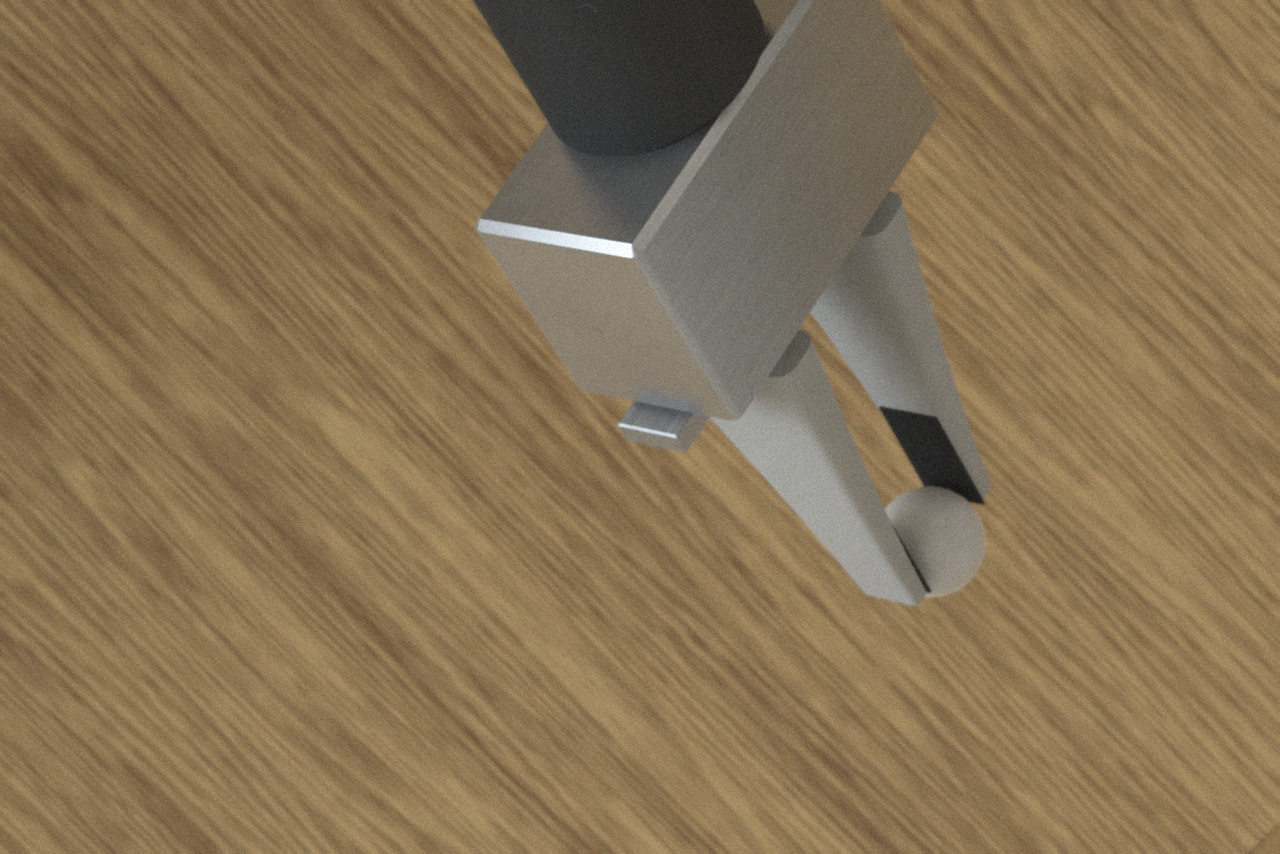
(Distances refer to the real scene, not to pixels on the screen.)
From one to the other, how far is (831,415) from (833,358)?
39.6cm

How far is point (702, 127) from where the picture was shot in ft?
2.521

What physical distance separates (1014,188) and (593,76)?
0.482 metres

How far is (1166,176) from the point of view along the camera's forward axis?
47.87 inches

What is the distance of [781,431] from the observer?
2.712ft

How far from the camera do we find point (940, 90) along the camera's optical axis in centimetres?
121.5

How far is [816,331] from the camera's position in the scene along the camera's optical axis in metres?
1.217

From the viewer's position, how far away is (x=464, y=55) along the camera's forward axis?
1.215m

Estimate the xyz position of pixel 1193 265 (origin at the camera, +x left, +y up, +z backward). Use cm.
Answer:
(-18.1, 5.3, -121.6)

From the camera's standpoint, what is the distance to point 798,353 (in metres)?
0.805

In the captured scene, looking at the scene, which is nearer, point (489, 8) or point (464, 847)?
point (489, 8)

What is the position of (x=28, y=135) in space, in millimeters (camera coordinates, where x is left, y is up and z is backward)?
(200, 95, -1216)

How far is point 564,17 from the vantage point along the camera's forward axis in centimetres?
74.1

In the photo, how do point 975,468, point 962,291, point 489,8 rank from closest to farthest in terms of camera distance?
point 489,8 → point 975,468 → point 962,291

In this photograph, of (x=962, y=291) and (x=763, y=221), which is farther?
(x=962, y=291)

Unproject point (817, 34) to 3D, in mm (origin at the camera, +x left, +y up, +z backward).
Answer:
(-38, 83, -787)

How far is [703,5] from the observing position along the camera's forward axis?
2.470 ft

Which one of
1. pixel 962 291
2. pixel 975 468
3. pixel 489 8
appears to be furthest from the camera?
pixel 962 291

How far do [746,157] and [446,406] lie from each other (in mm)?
453

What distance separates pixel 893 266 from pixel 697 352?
74 mm

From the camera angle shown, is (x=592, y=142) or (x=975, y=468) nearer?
(x=592, y=142)

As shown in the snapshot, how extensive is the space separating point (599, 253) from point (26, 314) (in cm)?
49.6

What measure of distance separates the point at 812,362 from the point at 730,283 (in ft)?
0.129
